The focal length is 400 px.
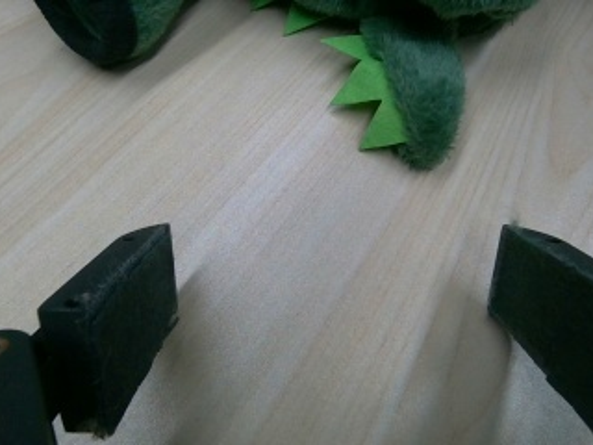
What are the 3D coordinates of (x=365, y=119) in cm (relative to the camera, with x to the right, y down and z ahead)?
(2.3, -3.4, 13.3)

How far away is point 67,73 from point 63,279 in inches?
3.14

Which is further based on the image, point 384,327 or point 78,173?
point 78,173

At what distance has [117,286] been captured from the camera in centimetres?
6.6

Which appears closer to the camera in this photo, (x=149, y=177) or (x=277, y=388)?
(x=277, y=388)

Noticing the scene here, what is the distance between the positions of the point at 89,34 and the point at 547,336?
154 mm

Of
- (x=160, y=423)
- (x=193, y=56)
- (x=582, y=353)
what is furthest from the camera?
(x=193, y=56)

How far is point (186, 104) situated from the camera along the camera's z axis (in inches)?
5.35

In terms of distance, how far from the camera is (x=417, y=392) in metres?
0.09

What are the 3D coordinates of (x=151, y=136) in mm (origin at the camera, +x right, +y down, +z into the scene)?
(-47, -28, 130)

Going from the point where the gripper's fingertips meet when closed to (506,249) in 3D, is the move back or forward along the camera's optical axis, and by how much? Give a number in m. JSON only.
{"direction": "back", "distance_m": 0.030}

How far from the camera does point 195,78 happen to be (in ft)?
0.47

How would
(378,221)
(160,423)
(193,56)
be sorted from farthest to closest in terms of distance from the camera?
(193,56)
(378,221)
(160,423)

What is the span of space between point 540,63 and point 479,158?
0.174 feet

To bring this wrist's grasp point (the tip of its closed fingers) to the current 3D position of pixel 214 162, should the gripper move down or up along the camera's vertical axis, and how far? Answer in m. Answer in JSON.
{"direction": "up", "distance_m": 0.026}

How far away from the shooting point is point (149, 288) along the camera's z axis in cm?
7.6

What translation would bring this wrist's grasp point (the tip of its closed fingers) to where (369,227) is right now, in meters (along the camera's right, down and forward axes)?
(0.011, -0.006, 0.001)

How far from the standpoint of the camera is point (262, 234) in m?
0.11

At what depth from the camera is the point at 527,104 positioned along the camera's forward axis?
136mm

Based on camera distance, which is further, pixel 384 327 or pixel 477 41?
pixel 477 41

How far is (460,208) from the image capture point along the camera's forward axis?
0.12 meters

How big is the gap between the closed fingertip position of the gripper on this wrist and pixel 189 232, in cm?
4.0

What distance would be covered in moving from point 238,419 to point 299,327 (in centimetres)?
2.5

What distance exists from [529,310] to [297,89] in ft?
0.33

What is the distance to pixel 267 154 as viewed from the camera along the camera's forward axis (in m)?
0.13

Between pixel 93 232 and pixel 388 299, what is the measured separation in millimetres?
83

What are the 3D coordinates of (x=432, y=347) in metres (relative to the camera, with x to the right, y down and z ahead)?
(0.034, 0.031, 0.099)
